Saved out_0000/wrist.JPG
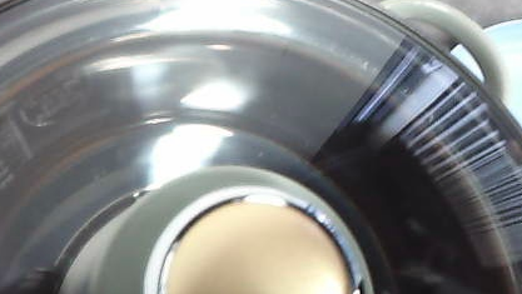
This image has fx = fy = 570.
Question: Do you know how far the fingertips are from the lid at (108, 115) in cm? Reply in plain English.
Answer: approx 8.8 centimeters

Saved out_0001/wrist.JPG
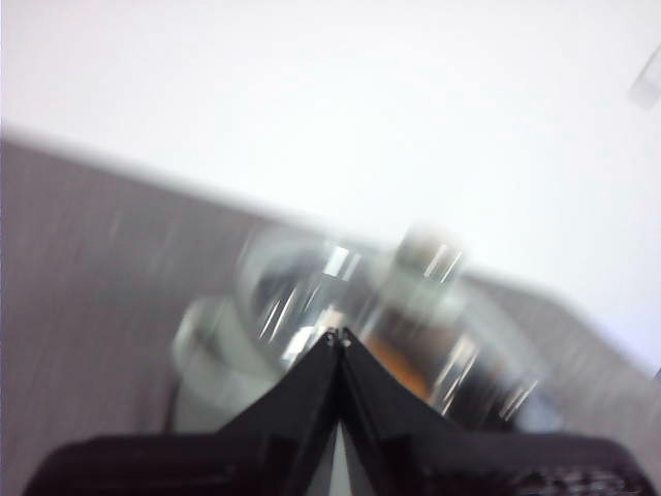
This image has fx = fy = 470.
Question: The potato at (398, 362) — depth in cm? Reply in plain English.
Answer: Approximately 39.1 centimeters.

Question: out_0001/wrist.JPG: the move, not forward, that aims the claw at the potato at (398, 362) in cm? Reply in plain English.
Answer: Just 5.0 centimeters to the right and 15.4 centimeters down.

